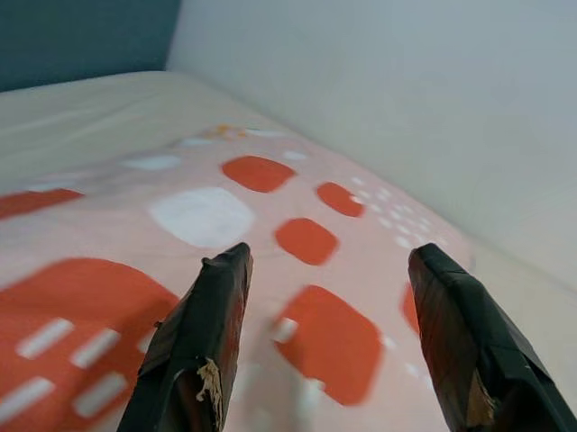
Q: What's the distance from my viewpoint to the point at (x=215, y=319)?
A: That's 7.1 centimetres.
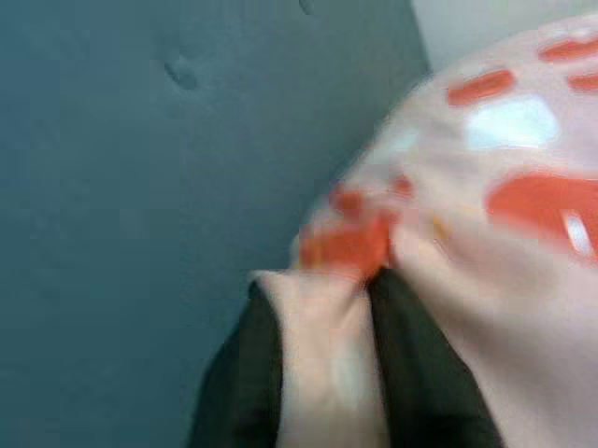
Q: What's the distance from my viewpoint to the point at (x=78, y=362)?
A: That's 16.0 centimetres.
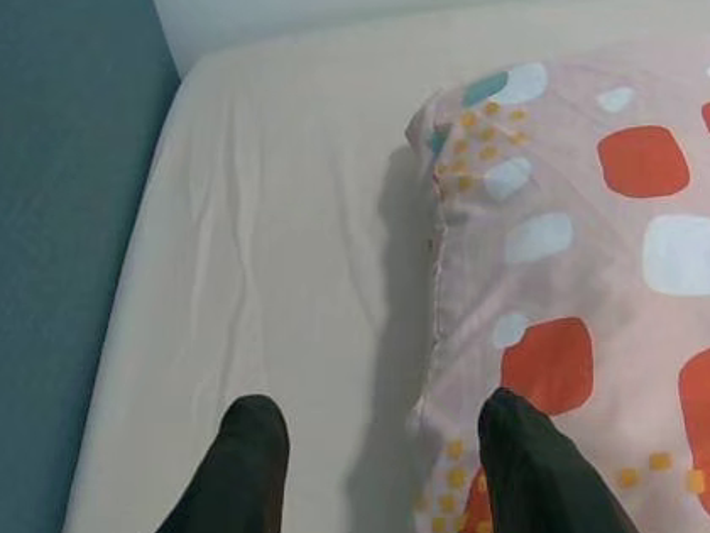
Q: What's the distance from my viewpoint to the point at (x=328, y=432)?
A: That's 48.3 centimetres.
